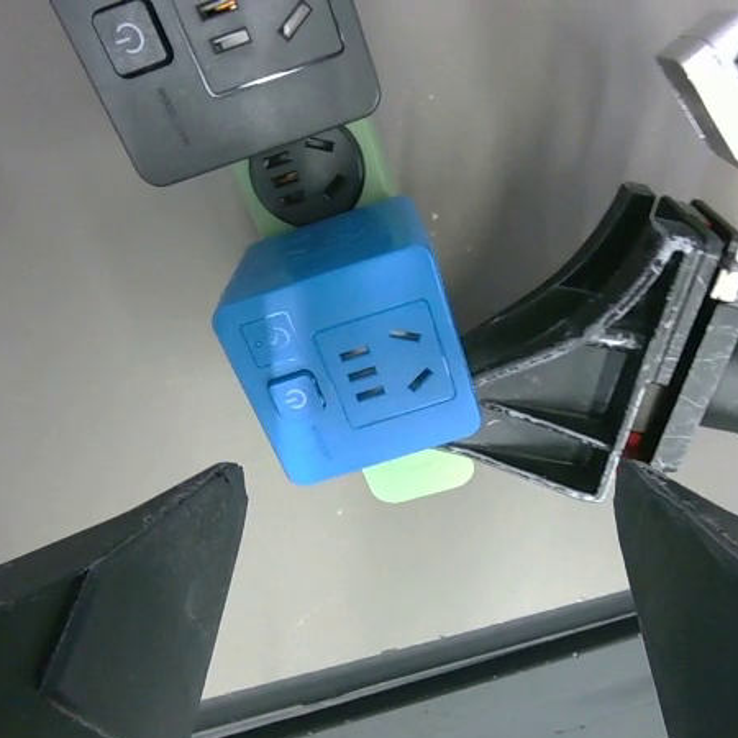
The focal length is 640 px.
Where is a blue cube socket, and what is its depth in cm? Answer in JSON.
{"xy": [337, 332], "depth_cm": 16.4}
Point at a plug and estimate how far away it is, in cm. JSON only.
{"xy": [205, 82], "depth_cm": 14.1}
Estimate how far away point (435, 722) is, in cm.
37.3
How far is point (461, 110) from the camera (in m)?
0.253
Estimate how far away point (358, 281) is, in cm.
16.0
